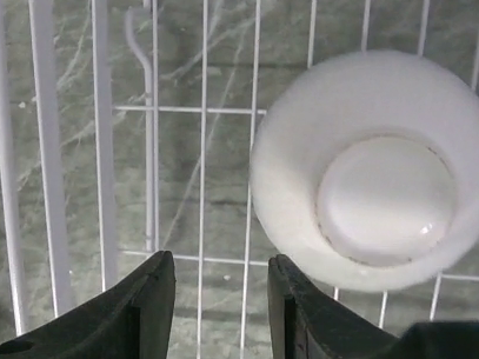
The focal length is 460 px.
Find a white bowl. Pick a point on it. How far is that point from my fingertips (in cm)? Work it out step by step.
Where the fingertips would meet: at (228, 258), depth ≈ 14.9 cm
White bowl: at (377, 157), depth ≈ 17.6 cm
Forward = object depth - fingertip depth = 17.6 - 14.9 = 2.7 cm
Right of the fingertips ≈ 5.6 cm
Down from the fingertips ≈ -3.6 cm
Straight-line distance = √(forward² + right² + down²) = √(2.7² + 5.6² + (-3.6)²) = 7.2 cm
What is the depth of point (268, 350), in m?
0.329
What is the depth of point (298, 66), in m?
0.274
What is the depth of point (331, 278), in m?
0.195
